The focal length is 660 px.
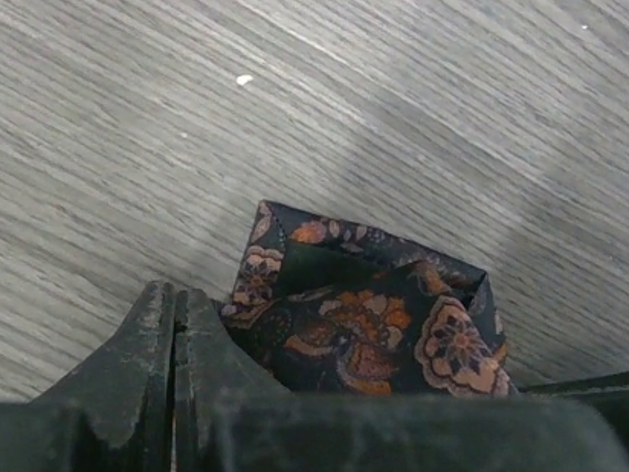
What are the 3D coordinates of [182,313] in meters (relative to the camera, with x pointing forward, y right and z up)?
(0.124, -0.025, -0.015)

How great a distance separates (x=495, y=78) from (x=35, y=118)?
0.110m

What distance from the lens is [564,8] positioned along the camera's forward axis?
0.577 ft

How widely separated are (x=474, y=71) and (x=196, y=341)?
10.2 cm

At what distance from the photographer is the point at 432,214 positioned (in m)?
0.169

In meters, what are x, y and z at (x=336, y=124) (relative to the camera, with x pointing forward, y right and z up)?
(0.158, 0.005, 0.026)

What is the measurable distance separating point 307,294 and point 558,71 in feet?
0.286

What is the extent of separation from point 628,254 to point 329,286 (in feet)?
0.290

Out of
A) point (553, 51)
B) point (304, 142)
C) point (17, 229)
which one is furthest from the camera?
point (553, 51)

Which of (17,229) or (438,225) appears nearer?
(17,229)

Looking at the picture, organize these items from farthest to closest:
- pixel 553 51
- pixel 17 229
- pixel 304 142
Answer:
pixel 553 51 → pixel 304 142 → pixel 17 229

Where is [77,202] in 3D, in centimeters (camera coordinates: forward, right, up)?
(13.9, -5.2, 0.7)

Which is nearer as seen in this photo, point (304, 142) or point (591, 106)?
point (304, 142)

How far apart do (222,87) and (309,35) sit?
0.024 m

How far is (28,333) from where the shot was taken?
138mm

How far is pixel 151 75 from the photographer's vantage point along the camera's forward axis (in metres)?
0.142

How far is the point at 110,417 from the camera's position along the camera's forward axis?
75 millimetres

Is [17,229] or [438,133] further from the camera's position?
[438,133]

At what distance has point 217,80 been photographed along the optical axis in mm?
147

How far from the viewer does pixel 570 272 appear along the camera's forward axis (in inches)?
7.27

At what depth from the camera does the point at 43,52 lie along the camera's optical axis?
0.437ft

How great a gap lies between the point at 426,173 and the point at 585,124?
4.5 cm

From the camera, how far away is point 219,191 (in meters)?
0.150
